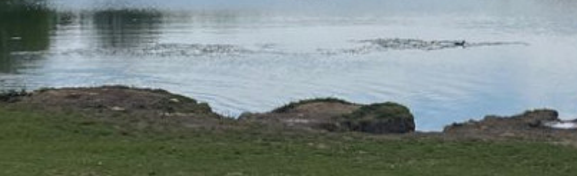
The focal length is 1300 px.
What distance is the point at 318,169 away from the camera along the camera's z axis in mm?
12621

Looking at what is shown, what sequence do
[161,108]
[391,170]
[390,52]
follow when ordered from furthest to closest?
[390,52] → [161,108] → [391,170]

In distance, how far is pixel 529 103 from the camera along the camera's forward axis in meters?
21.7

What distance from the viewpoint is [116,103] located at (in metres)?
18.6

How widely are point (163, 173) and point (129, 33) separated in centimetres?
2374

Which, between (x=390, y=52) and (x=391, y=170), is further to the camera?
(x=390, y=52)

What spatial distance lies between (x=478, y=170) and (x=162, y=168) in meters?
3.04

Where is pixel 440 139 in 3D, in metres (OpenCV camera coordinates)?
(1.80, 0.61, 15.35)

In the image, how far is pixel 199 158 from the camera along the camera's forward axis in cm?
1322

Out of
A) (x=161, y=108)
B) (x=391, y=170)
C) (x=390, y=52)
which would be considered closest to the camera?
(x=391, y=170)

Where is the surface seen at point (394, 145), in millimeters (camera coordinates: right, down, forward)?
(1190, 645, 14571)

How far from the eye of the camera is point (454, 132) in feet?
54.7

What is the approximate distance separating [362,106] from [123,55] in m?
12.9

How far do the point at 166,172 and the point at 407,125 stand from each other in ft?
19.5

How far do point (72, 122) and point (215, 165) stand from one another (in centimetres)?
375

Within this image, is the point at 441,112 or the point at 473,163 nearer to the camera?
the point at 473,163

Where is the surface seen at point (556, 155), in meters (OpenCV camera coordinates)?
(2.85, 0.72, 13.69)

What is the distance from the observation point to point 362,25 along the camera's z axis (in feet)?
120

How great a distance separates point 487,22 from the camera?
36.6 meters

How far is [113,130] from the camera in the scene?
605 inches

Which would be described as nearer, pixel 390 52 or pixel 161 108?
pixel 161 108

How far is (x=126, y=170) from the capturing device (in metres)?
12.0

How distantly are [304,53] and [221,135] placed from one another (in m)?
14.3
